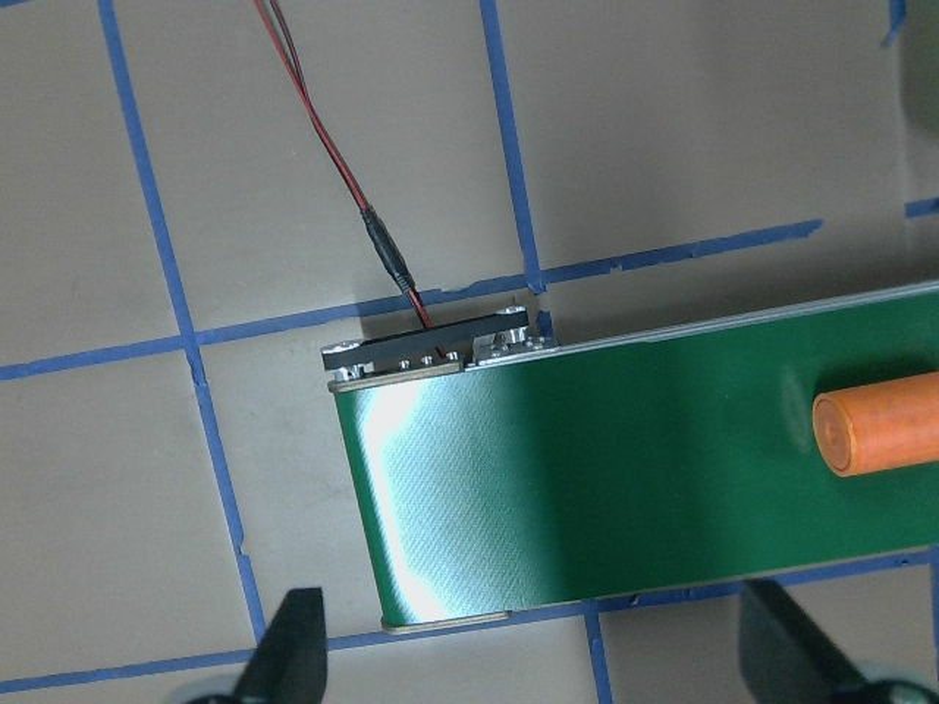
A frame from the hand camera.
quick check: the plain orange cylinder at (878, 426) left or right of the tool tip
Right.
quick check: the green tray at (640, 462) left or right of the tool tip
Right.
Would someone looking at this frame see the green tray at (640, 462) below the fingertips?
No.
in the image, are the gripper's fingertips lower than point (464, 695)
No.
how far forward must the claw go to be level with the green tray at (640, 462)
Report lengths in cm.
23.3 centimeters.
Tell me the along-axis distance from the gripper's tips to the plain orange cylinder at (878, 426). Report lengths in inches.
7.9 inches.
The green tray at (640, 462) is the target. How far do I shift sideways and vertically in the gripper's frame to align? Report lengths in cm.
Right 8.3 centimeters, down 3.2 centimeters.
